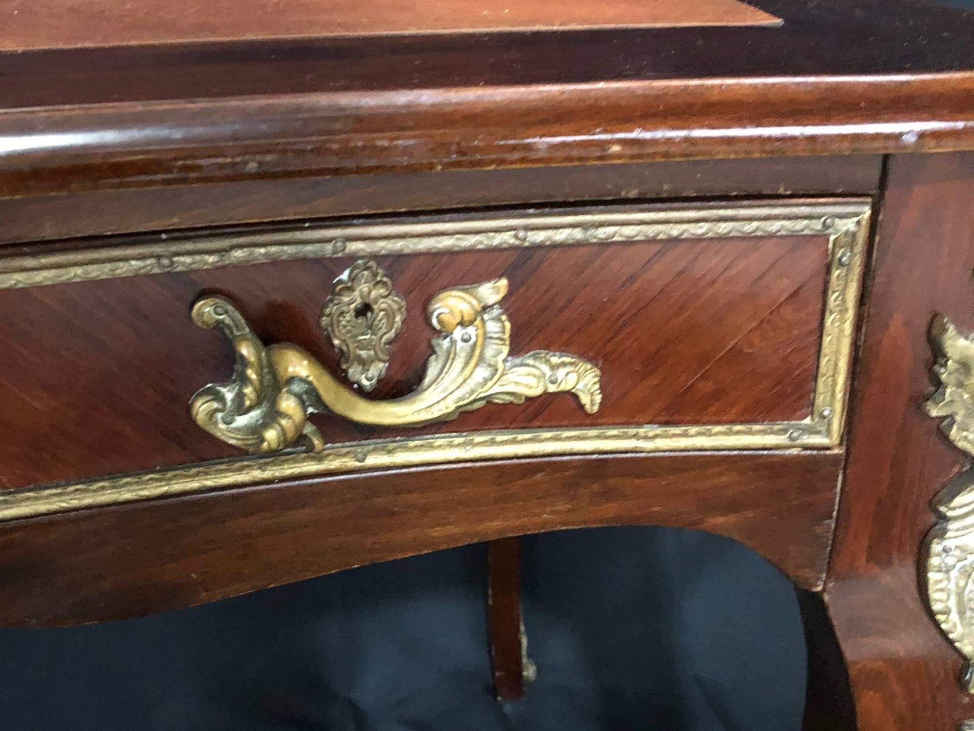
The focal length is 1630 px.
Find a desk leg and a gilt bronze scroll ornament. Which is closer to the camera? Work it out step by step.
Desk leg: at (506, 621), depth ≈ 125.6 cm
Gilt bronze scroll ornament: at (439, 395), depth ≈ 65.7 cm
Comparison: 65.7 < 125.6
Closer to the camera: gilt bronze scroll ornament
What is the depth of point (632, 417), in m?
0.685
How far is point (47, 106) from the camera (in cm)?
58.2
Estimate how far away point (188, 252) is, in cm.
62.7
